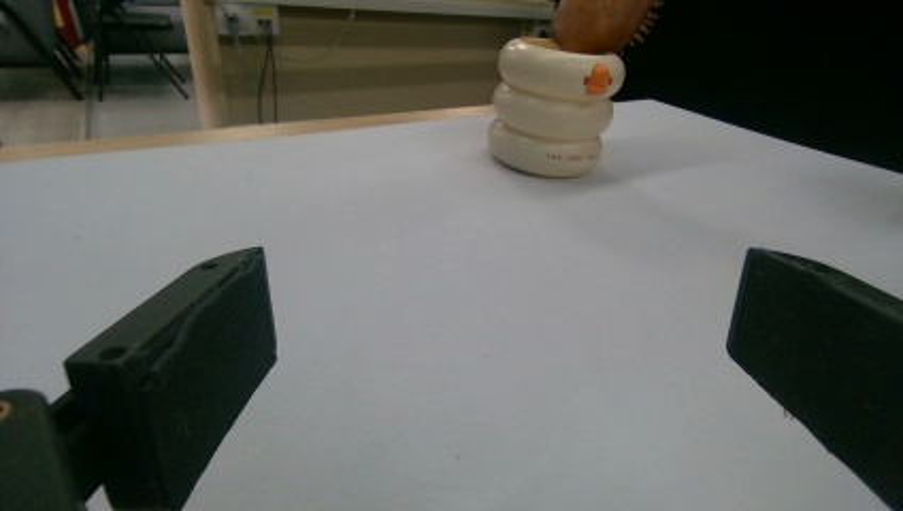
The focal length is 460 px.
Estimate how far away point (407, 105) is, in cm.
174.0
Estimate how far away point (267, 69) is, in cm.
143.5
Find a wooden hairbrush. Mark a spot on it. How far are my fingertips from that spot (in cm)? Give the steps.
Where the fingertips would meet: pixel (493, 264), depth ≈ 11.2 cm
Wooden hairbrush: pixel (597, 26), depth ≈ 35.4 cm
Ahead = object depth - fingertip depth = 35.4 - 11.2 = 24.2 cm
Right of the fingertips ≈ 10.2 cm
Down from the fingertips ≈ -17.8 cm
Straight-line distance = sqrt(ahead^2 + right^2 + down^2) = sqrt(24.2^2 + 10.2^2 + (-17.8)^2) = 31.7 cm
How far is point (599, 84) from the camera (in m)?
0.347
